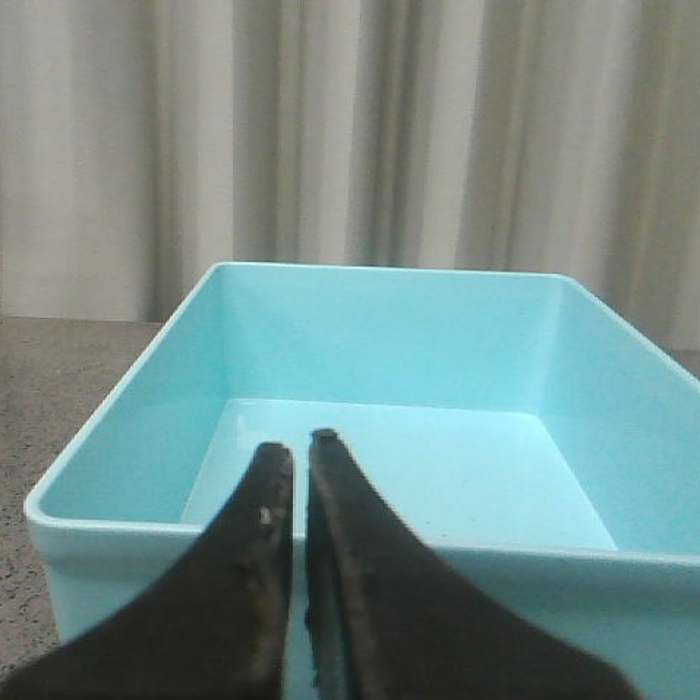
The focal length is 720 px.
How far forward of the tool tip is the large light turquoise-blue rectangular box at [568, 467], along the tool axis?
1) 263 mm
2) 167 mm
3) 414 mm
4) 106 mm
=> 1)
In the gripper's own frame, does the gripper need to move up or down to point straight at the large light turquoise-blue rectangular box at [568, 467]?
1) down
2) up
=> 1)
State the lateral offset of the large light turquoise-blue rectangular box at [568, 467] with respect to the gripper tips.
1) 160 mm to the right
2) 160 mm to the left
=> 1)
